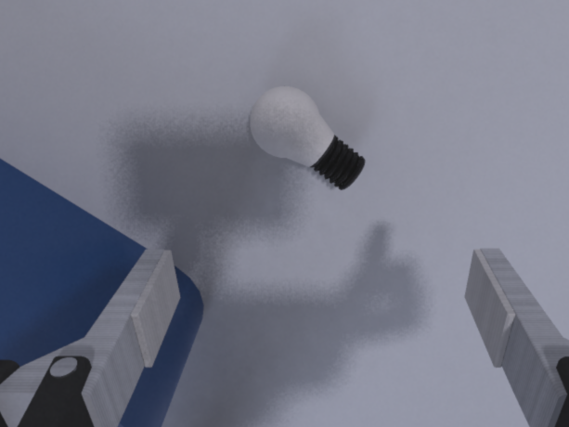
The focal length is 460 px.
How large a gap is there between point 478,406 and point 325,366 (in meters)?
0.10

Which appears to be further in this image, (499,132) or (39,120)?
(39,120)

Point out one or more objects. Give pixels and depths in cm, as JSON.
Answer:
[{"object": "bin", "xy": [24, 275], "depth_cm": 18.2}, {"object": "bulb", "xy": [303, 135], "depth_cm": 16.9}]

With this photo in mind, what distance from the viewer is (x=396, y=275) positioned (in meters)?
0.23

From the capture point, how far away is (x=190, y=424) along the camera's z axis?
0.30 metres

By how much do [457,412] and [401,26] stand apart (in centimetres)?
22.4

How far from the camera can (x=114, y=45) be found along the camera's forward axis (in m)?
0.19

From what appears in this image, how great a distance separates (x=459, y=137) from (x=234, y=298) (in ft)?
0.45

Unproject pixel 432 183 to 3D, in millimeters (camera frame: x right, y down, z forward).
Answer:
(66, -13, 199)

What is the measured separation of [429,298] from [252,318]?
95 millimetres

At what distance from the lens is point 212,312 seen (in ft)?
0.82

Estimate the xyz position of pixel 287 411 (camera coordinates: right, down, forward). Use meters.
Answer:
(0.002, 0.123, 0.284)

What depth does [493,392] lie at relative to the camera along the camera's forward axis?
0.26 m

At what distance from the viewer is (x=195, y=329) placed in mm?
235

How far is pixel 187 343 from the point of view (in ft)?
0.73

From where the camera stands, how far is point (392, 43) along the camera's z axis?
0.17 m
